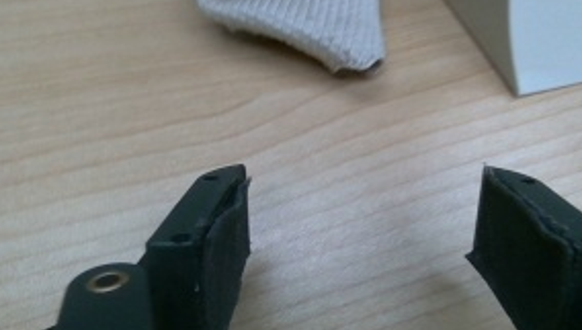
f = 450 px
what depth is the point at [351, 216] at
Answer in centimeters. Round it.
12
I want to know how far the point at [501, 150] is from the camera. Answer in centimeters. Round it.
13
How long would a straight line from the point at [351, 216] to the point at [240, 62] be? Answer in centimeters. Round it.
7
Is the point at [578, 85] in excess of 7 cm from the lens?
Yes
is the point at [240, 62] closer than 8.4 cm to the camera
No
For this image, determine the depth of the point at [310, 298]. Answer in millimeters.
109
